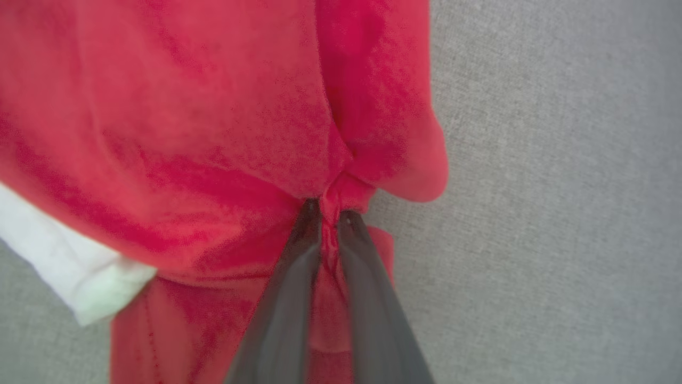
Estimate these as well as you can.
**Question:** i need the depth for point (405, 219)
I need it in inches. Number only.
**Answer:** 4.4

**Question:** Check whether the distance from the camera to point (509, 244) exceeds 3 inches.
**Answer:** Yes.

**Question:** Point (592, 342): more than 2 inches from the lens or not?
**Answer:** Yes.

**Question:** please estimate depth for point (425, 309)
I need it in inches. Number only.
**Answer:** 4.4

**Question:** Where along the depth axis is point (584, 250), counting from the camera in inches? Number only.
**Answer:** 4.8

**Question:** i need the depth for point (558, 260)
I need it in inches. Number only.
**Answer:** 4.7

**Question:** How long would a straight line from point (509, 244) to point (405, 219) be in inches? Number only.
**Answer:** 2.0

**Question:** For this image, is point (547, 186) less than 3.5 inches away from the camera?
**Answer:** No.

